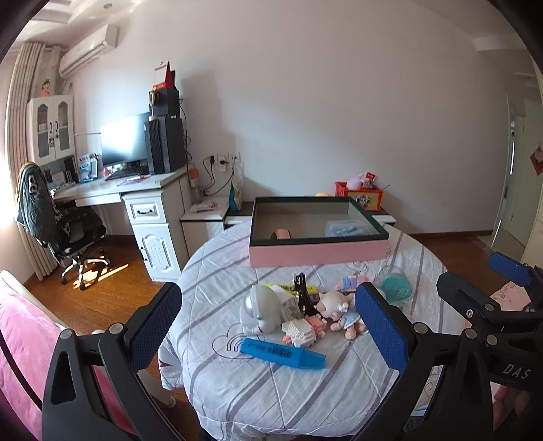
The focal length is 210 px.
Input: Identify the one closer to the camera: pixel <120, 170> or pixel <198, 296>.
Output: pixel <198, 296>
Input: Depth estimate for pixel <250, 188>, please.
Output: 1.61m
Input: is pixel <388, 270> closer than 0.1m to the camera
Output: no
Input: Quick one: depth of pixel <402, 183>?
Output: 1.55m
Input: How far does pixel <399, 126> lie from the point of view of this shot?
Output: 1.35m
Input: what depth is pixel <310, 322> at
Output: 0.25m
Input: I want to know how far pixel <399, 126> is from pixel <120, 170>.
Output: 2.42m
